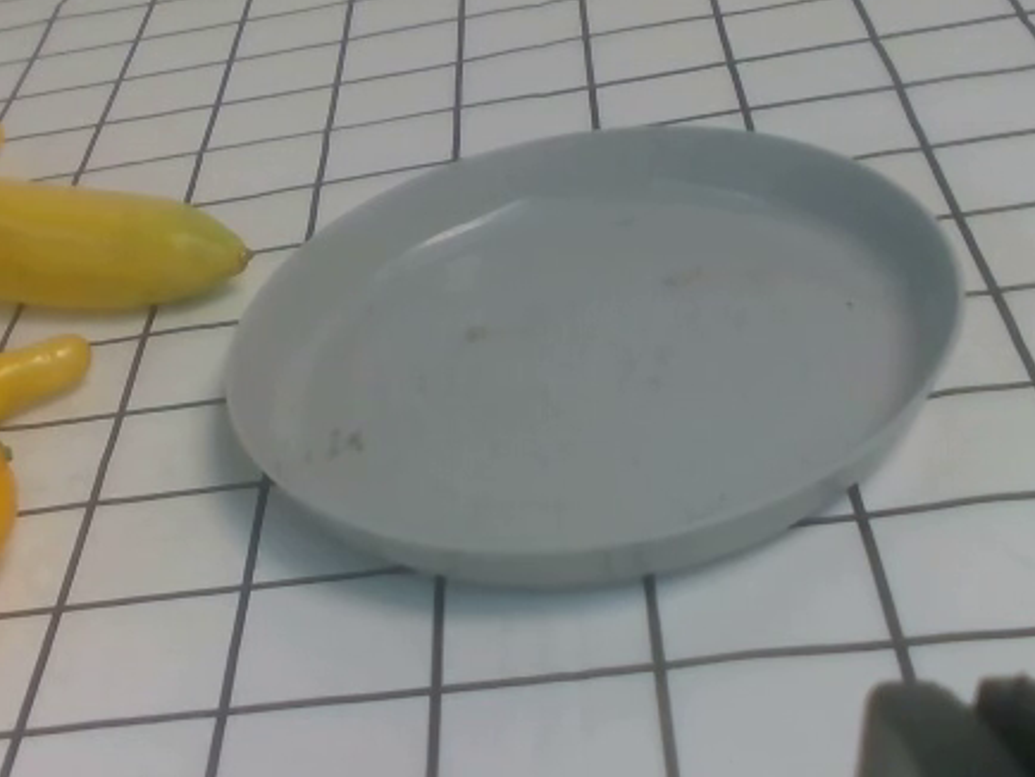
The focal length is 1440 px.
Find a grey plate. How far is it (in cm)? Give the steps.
Pixel: (590, 353)
Edge pixels: (232, 421), (958, 294)
Size in pixels = sqrt((958 - 232)**2 + (421 - 294)**2) = 737 px
Actual size ~ 18.3 cm
Depth = focal length * actual size / size in pixels = 1440 * 18.3 / 737 = 35.8 cm
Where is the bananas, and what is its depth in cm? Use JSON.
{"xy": [34, 232], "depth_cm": 44.7}
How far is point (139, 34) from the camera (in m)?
0.637
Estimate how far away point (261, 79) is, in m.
0.577
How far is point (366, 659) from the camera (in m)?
0.327
